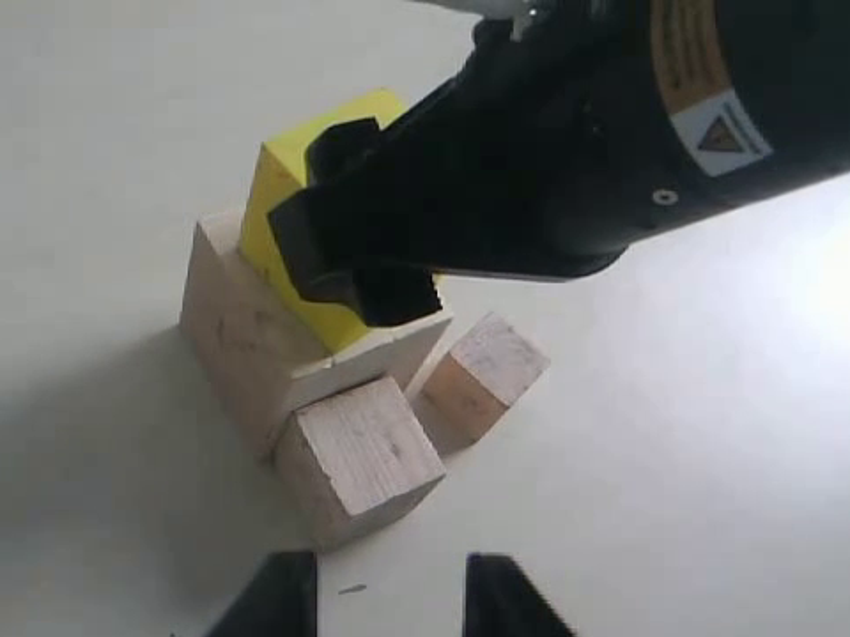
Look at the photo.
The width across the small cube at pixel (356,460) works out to 65 millimetres.
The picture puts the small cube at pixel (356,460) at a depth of 356 millimetres.
